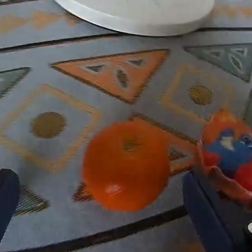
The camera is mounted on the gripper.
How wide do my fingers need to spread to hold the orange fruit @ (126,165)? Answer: 1.5 inches
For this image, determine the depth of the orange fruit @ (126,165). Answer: 4.1 inches
